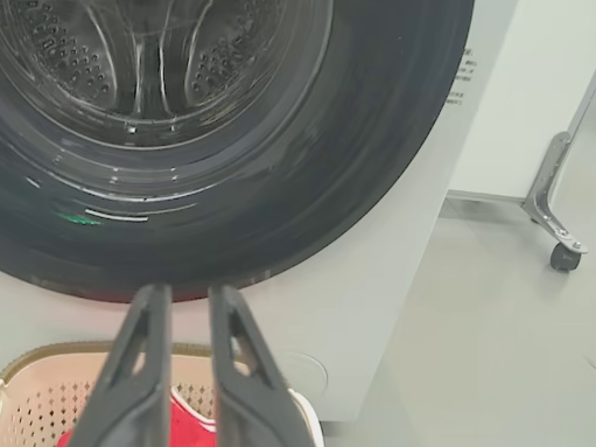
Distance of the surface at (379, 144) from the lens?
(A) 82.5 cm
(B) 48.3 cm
(B) 48.3 cm
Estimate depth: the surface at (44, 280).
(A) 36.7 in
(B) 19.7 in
(B) 19.7 in
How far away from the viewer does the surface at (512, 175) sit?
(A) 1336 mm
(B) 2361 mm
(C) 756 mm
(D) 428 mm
(A) 1336 mm
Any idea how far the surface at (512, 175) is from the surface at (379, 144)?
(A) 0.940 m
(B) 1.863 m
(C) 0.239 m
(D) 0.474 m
(A) 0.940 m
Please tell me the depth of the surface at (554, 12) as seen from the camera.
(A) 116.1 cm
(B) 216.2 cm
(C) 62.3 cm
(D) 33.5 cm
(A) 116.1 cm
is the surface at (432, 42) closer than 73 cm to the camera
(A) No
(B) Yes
(B) Yes
